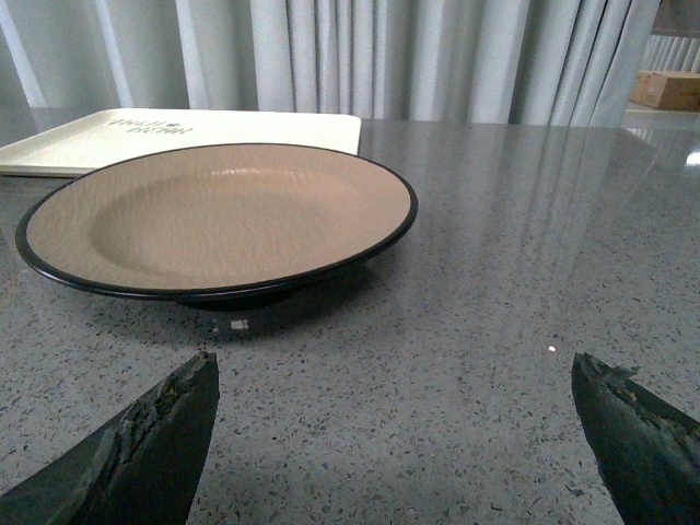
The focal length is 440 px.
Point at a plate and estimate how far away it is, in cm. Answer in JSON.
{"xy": [220, 213], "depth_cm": 30.7}
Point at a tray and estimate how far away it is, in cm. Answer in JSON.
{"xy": [181, 136], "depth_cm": 57.3}
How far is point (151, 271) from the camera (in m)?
0.238
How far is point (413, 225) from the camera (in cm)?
34.9
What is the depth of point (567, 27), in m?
0.612
